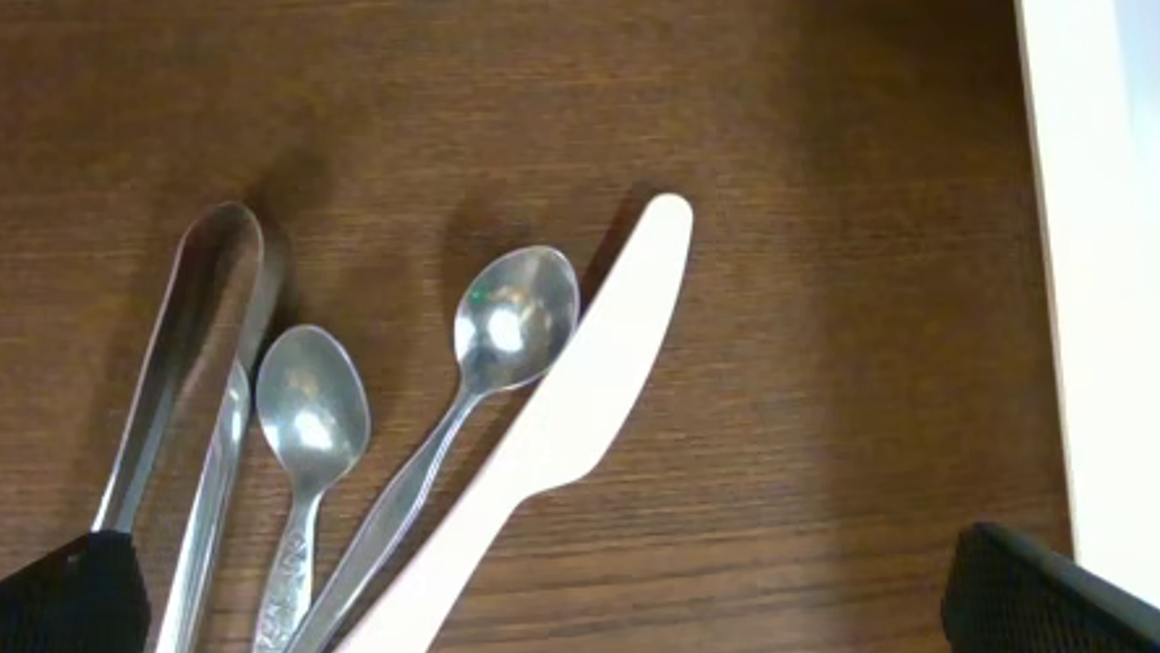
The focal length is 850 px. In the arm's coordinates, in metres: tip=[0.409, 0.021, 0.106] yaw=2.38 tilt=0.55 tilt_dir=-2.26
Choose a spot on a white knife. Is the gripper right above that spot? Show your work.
White knife: pixel (568, 424)
Where the gripper would land: (567, 456)
Gap right in the picture ≈ -0.001 m
Gap up in the picture ≈ 0.008 m
Picture right, in the arm's axes = (cos(yaw), sin(yaw)) = (cos(2.38), sin(2.38)) = (-0.724, 0.690)
Picture up, in the arm's axes = (-sin(yaw), cos(yaw)) = (-0.690, -0.724)
Move = gap right * picture right + gap up * picture up = -0.001 * (-0.724, 0.690) + 0.008 * (-0.690, -0.724) = (-0.005, -0.006) m
New position = tip + move = (0.409, 0.021) + (-0.005, -0.006) = (0.404, 0.015) m
Length of the move = sqrt((-0.005)^2 + (-0.006)^2) = 0.008 m
Lined up (within 0.02 m)? 0.008 < 0.02, so yes
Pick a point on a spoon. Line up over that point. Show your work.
Spoon: pixel (314, 403)
Where the gripper would land: (567, 456)
Gap right in the picture ≈ -0.058 m
Gap up in the picture ≈ 0.013 m
Picture right, in the arm's axes = (cos(yaw), sin(yaw)) = (cos(2.38), sin(2.38)) = (-0.724, 0.690)
Picture up, in the arm's axes = (-sin(yaw), cos(yaw)) = (-0.690, -0.724)
Move = gap right * picture right + gap up * picture up = -0.058 * (-0.724, 0.690) + 0.013 * (-0.690, -0.724) = (0.033, -0.049) m
New position = tip + move = (0.409, 0.021) + (0.033, -0.049) = (0.442, -0.028) m
Length of the move = sqrt(0.033^2 + (-0.049)^2) = 0.059 m
Lined up before moving (within 0.02 m)? 0.059 >= 0.02, so no
